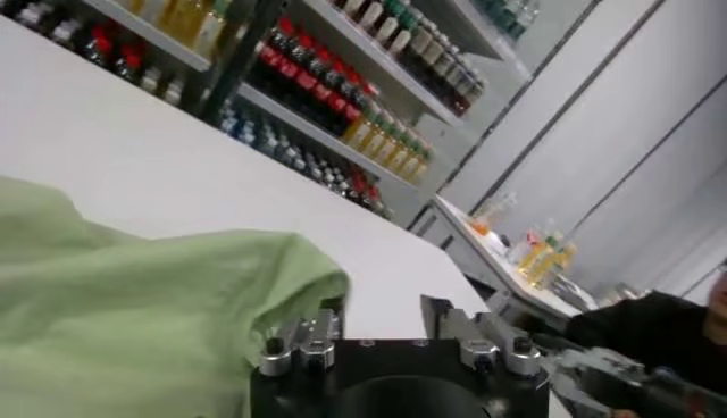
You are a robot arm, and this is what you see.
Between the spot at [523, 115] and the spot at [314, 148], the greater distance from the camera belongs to the spot at [523, 115].
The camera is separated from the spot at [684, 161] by 3.16 m.
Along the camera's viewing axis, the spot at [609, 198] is 3.19 m out.
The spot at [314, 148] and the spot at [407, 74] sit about 0.52 m from each other.
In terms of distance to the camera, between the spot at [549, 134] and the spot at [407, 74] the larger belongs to the spot at [549, 134].
